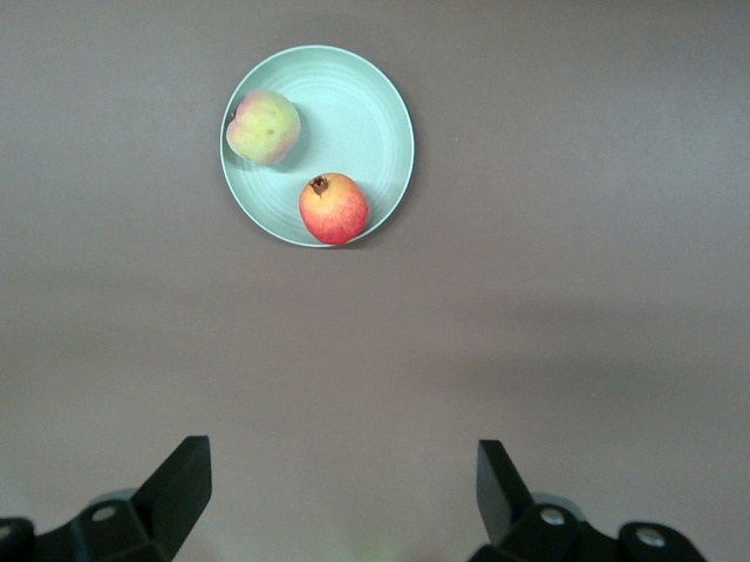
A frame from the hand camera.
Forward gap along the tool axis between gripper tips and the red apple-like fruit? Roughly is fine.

34 centimeters

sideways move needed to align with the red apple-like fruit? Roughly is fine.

left 3 centimeters

